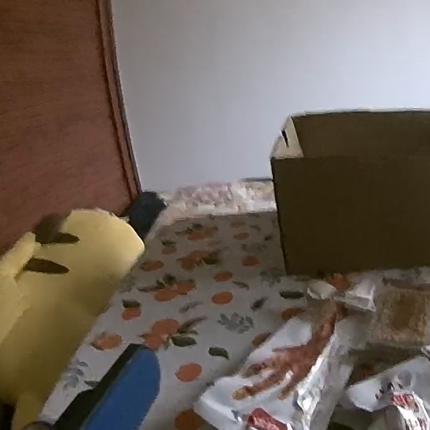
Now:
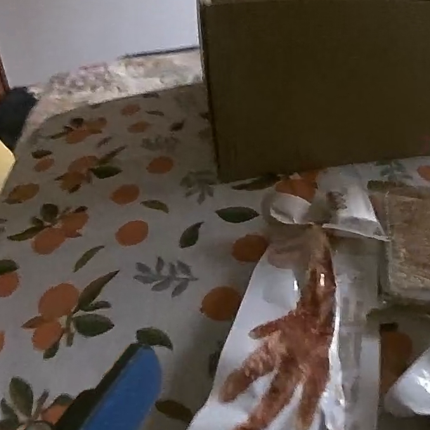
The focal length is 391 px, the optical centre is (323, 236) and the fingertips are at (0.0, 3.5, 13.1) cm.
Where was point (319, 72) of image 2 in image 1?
[350, 204]
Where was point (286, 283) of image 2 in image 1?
[304, 330]
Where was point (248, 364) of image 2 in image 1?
[264, 362]
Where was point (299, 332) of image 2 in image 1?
[300, 352]
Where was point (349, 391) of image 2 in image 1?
[323, 393]
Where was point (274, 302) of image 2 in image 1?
[294, 339]
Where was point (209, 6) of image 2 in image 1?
[277, 160]
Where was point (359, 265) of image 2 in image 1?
[360, 330]
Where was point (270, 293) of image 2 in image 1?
[293, 334]
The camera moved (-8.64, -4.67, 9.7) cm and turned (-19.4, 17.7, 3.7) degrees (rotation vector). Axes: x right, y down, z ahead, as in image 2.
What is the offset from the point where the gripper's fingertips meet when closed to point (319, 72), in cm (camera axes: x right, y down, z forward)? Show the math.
Same point in image 1: (350, 204)
Lens distortion: noticeable, but triangulation still works here
With the camera's turn undone = (350, 204) rotated by (19.4, -17.7, -3.7) degrees = (216, 59)
Disparity in x = 216 − 319 = -103 px
Pixels from centre = 216 − 323 = -107 px
Depth = (focal length × move right − pixels from centre × move ahead) ÷ disparity = (391 × (-8.64) − (-107) × 9.7) ÷ (-103) = (-3378.24 − (-1037.9)) ÷ (-103) = -2340.34 ÷ (-103) = 22.7 cm
Right of the camera ≈ -0.2 cm
Down from the camera ≈ -10.2 cm
From the fingertips = (right, down, depth) − fingertips = (-0.2, -10.2, 22.7) − (0.0, 3.5, 13.1) = (-0.2, -13.7, 9.6) cm
If I closed now, would that point be between the fingertips? no
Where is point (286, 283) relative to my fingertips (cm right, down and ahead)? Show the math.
Same point in image 1: (304, 330)
Lens distortion: small
With the camera's turn undone = (304, 330) rotated by (19.4, -17.7, -3.7) degrees = (180, 202)
Disparity in x = 180 − 286 = -106 px
Pixels from centre = 180 − 323 = -143 px
Depth = (focal length × move right − pixels from centre × move ahead) ÷ disparity = (391 × (-8.64) − (-143) × 9.7) ÷ (-106) = (-3378.24 − (-1387.1)) ÷ (-106) = -1991.14 ÷ (-106) = 18.8 cm
Right of the camera = (x − centre x) × depth ÷ focal length = (286 − 323) × 18.8 ÷ 391 = -1.8 cm
Down from the camera = (y − centre y) × depth ÷ focal length = (283 − 236) × 18.8 ÷ 391 = 2.3 cm
From the fingertips = (right, down, depth) − fingertips = (-1.8, 2.3, 18.8) − (0.0, 3.5, 13.1) = (-1.8, -1.2, 5.7) cm
If I closed now, would that point be between the fingertips? no
